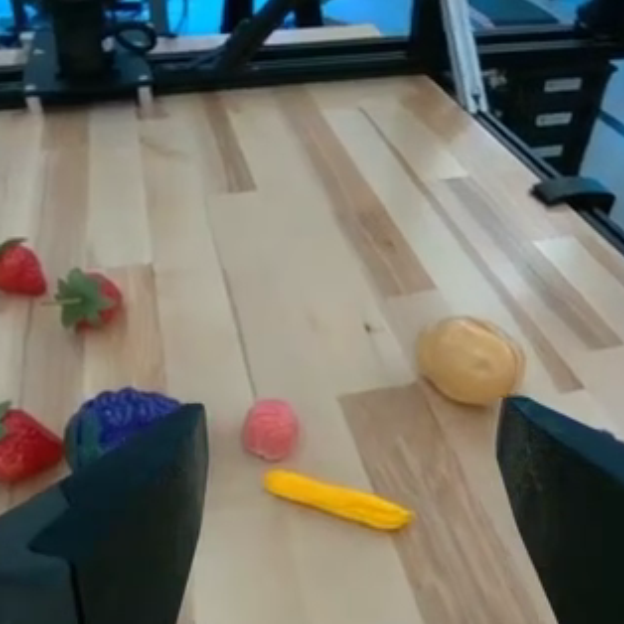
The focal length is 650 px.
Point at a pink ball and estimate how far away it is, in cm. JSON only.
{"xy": [269, 420], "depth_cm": 30.7}
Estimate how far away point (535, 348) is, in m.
0.375
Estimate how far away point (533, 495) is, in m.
0.093
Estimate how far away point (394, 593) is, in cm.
26.1
